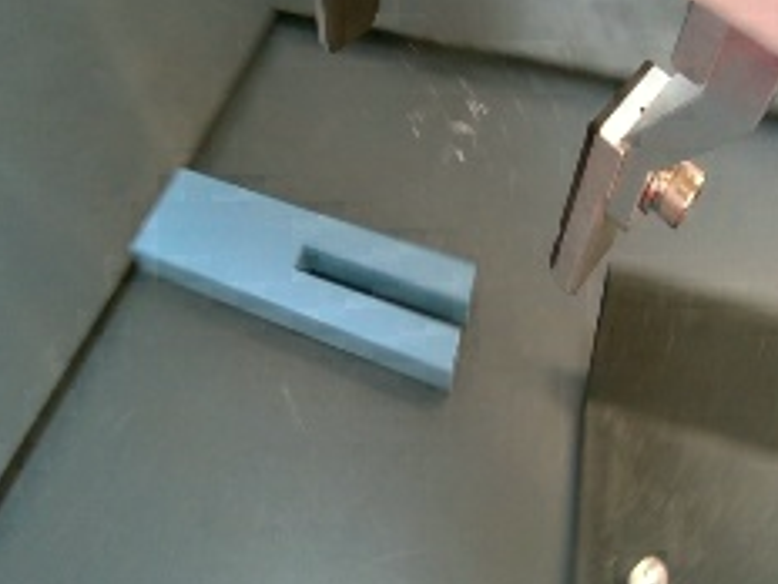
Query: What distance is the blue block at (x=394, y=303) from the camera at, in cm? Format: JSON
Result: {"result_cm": 23.2}
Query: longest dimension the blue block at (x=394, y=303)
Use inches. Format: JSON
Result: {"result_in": 5.8}
